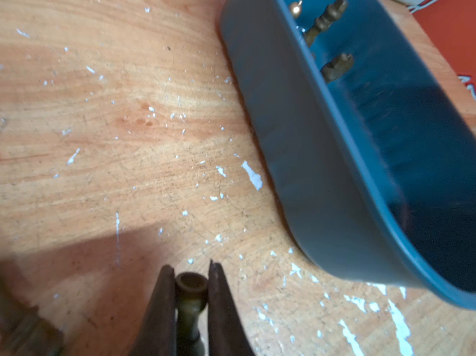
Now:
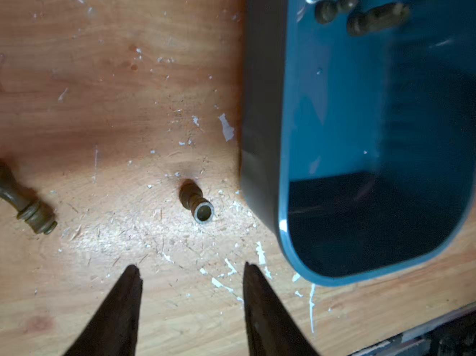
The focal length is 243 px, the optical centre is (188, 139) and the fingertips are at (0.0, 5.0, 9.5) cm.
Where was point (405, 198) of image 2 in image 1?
[451, 210]
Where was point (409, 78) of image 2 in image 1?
[379, 108]
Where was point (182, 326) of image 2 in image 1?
out of view
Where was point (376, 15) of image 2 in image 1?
[330, 67]
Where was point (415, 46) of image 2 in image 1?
[367, 86]
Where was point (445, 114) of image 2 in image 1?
[427, 120]
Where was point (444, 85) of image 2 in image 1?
[409, 101]
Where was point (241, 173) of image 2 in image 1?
[288, 222]
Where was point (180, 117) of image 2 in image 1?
[205, 169]
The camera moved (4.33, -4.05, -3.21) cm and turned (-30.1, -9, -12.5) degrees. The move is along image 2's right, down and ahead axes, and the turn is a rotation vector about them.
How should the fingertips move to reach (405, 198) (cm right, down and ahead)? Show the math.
Match in image 1: (451, 210)
Lens distortion: small
Without the rotation = (451, 210) rotated by (30.1, 9, 12.5) degrees = (511, 148)
Disparity in x = 511 − 405 = 106 px
Pixels from centre = 511 − 188 = 323 px
Depth = (focal length × move right − pixels from centre × move ahead) ÷ disparity = (243 × 4.33 − 323 × (-3.21)) ÷ 106 = (1052.19 − (-1036.83)) ÷ 106 = 2089.02 ÷ 106 = 19.7 cm
Right of the camera ≈ 17.7 cm
Down from the camera ≈ 4.6 cm
From the fingertips = (right, down, depth) − fingertips = (17.7, 4.6, 19.7) − (0.0, 5.0, 9.5) = (17.7, -0.4, 10.2) cm
Between the fingers? no
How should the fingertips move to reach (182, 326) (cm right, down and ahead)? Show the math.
Match in image 1: out of view, so can't triangulate
Depth ≈ 18.9 cm
Right of the camera ≈ -0.5 cm
Down from the camera ≈ 13.7 cm
From the fingertips = (right, down, depth) − fingertips = (-0.5, 13.7, 18.9) − (0.0, 5.0, 9.5) = (-0.5, 8.7, 9.4) cm
Between the fingers? no
